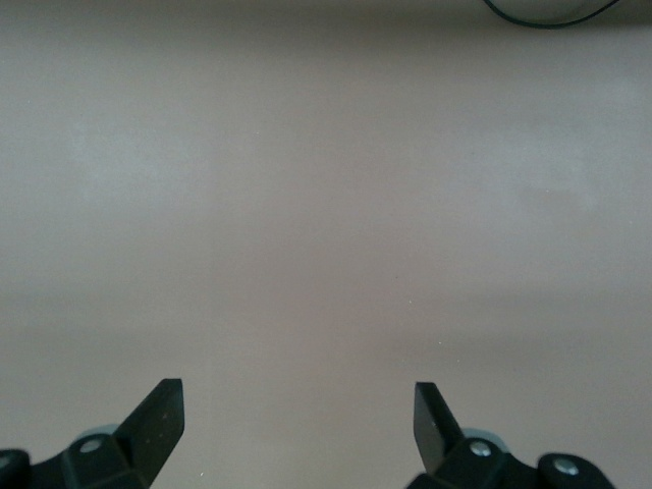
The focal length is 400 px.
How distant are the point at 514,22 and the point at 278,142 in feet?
1.259

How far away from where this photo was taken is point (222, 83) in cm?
56.7

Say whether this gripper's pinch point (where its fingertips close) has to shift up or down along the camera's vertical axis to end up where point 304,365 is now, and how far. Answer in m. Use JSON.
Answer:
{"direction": "down", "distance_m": 0.124}

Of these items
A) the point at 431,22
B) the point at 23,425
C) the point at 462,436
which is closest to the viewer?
the point at 462,436

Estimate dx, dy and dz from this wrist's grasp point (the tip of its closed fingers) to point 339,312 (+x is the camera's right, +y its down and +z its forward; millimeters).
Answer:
(28, 41, 436)

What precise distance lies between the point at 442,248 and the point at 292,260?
226 mm

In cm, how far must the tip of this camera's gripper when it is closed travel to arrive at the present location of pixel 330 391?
47.7

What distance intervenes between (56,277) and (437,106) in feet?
2.043

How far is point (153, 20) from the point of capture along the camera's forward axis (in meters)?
0.558

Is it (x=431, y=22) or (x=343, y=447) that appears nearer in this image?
(x=431, y=22)

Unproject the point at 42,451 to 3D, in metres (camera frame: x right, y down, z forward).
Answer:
(-0.447, 0.321, 0.611)

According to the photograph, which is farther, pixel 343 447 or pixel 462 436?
pixel 343 447

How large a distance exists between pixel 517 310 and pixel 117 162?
0.640m

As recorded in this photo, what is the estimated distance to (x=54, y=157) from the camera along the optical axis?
1.878 ft

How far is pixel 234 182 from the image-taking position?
580 millimetres

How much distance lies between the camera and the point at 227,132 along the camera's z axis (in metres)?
0.574

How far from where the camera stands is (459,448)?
0.106 metres

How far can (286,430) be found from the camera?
0.615 metres

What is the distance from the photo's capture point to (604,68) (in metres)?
0.574

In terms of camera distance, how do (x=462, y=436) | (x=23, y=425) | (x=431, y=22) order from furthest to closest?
1. (x=23, y=425)
2. (x=431, y=22)
3. (x=462, y=436)

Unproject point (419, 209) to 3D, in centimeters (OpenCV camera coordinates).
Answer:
(13.5, -5.5, 58.8)

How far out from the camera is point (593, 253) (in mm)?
598

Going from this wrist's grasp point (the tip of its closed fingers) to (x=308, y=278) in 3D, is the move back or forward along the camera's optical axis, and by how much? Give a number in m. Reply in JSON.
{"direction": "forward", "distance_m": 0.430}

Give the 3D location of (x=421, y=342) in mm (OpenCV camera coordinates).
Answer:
(143, 149, 606)

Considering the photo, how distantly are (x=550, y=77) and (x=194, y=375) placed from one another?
2.286 ft

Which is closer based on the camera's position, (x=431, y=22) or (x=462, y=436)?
(x=462, y=436)

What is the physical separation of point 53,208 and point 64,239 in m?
0.049
